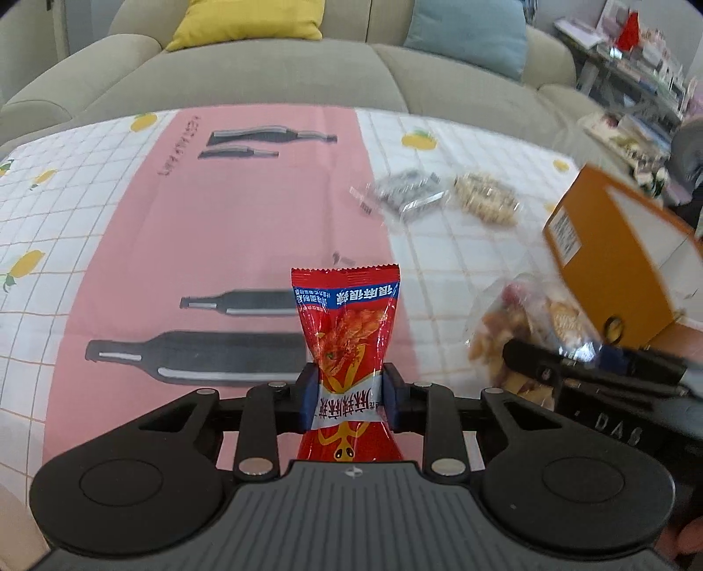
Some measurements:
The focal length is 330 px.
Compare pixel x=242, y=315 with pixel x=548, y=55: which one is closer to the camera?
pixel x=242, y=315
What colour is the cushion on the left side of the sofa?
The cushion on the left is yellow.
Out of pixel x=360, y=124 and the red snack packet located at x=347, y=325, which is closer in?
the red snack packet located at x=347, y=325
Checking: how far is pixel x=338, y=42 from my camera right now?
29.4 inches
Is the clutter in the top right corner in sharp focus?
No, it's blurry.
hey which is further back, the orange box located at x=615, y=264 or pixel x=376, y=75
pixel x=376, y=75
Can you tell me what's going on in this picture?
A black gripper holds a snack packet above a table whose cloth is printed with bottles and fruit, with other packets and an open box nearby and a sofa behind.
